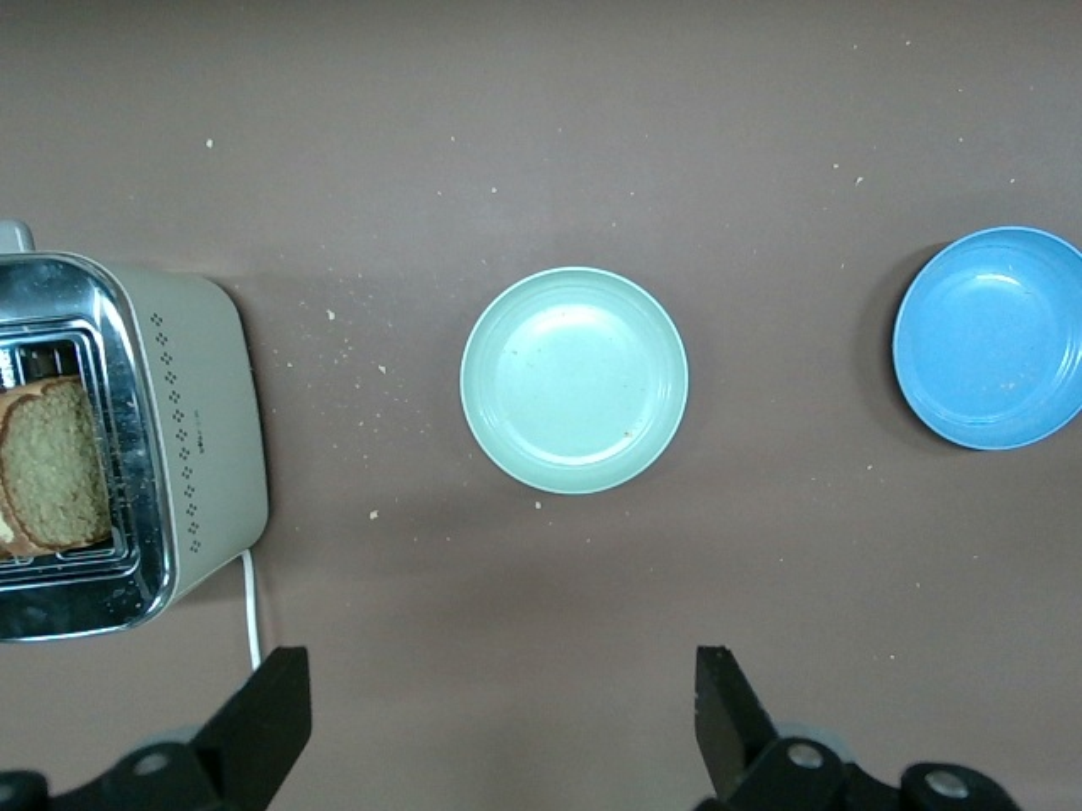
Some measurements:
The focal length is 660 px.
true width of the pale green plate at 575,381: 20.0 cm
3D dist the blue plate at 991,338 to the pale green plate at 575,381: 37.9 cm
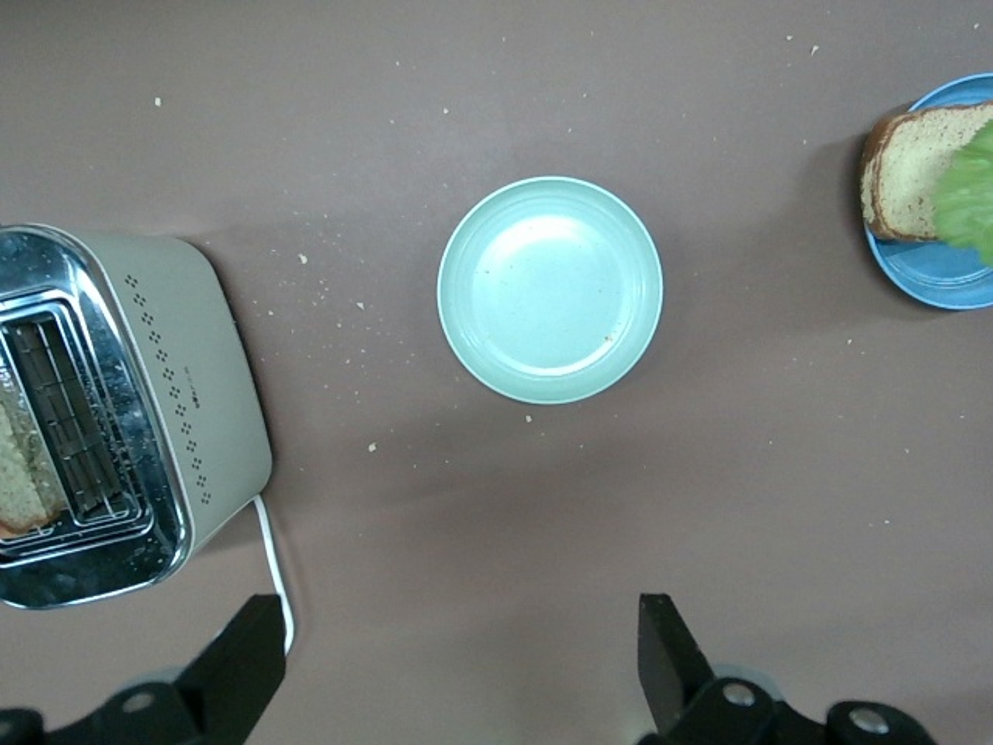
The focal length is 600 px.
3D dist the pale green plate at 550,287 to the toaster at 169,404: 32.0 cm
